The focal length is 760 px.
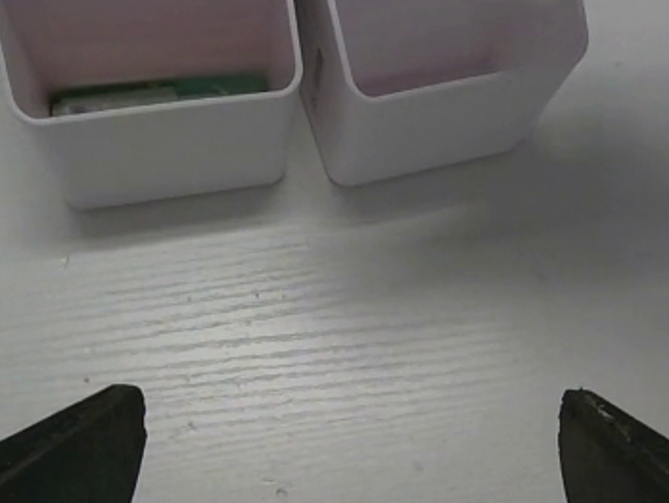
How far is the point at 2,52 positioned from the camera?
243mm

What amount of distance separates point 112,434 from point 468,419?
0.192 m

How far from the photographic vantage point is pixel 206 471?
0.918ft

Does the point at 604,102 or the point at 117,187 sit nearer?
the point at 117,187

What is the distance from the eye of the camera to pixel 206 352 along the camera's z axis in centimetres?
29.6

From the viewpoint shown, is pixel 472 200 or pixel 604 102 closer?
pixel 472 200

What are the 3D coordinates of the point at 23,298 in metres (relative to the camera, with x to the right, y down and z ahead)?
(-0.120, 0.019, 0.296)

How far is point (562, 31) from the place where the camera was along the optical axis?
0.941ft

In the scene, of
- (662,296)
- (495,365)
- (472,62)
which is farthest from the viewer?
(472,62)

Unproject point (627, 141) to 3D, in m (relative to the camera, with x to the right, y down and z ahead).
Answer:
(0.139, -0.052, 0.354)

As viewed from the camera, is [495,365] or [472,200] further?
[472,200]

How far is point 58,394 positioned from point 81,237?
0.208ft

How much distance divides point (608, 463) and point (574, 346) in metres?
0.210

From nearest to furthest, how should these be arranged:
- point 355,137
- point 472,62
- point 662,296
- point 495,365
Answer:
point 355,137
point 495,365
point 662,296
point 472,62

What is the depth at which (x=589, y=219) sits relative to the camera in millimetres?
336

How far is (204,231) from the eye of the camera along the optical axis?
12.36 inches

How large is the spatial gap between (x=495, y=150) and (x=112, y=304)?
17.5 cm

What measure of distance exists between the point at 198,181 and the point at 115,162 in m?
0.037

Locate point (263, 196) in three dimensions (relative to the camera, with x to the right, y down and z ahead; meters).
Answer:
(-0.029, -0.022, 0.322)

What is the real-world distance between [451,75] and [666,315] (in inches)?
5.70

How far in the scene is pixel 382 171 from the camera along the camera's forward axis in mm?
320

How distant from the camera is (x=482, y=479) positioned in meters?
0.290

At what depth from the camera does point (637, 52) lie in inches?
14.66
